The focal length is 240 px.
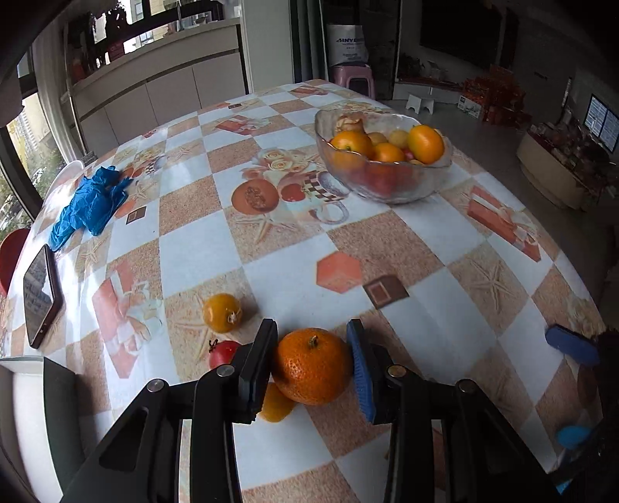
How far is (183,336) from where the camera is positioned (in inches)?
5.10

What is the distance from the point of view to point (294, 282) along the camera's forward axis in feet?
0.494

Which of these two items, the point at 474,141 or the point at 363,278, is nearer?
the point at 363,278

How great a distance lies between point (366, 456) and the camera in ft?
0.295

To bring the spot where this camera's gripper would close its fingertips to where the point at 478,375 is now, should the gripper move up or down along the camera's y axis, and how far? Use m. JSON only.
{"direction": "down", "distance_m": 0.033}

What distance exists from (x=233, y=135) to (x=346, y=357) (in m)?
0.316

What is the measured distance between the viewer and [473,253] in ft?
0.528

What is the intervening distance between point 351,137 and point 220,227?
12.5 centimetres

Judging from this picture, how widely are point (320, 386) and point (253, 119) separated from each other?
0.372 m

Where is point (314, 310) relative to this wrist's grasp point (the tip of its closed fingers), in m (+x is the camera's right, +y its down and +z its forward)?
(0.002, -0.008, 0.009)

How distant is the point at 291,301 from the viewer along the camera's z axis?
5.63 inches

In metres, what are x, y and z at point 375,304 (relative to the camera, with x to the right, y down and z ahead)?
(0.038, 0.024, 0.140)

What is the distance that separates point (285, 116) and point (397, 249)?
287 millimetres

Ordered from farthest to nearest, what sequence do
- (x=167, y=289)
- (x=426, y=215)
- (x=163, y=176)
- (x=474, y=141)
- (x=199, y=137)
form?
(x=474, y=141) → (x=199, y=137) → (x=163, y=176) → (x=426, y=215) → (x=167, y=289)

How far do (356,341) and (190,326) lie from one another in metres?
0.102

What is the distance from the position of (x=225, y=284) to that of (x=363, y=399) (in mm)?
114

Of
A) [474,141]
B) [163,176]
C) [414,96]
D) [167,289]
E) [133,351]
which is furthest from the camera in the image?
[414,96]

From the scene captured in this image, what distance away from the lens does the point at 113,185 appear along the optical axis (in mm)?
234

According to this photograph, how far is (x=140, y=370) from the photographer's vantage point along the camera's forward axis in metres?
0.114

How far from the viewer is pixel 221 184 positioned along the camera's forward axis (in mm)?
215

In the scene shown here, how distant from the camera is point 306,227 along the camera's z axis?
178 mm

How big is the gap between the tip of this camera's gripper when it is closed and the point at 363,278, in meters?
0.047

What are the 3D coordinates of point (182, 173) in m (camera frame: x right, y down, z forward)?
(-0.153, -0.108, 0.236)

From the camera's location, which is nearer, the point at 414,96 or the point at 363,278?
the point at 363,278

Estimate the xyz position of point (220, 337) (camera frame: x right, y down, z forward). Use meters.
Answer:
(-0.054, 0.043, 0.130)

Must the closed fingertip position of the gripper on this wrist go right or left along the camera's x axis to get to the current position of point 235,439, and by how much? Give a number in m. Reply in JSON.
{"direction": "left", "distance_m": 0.040}

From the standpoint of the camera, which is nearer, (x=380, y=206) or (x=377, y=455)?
(x=377, y=455)
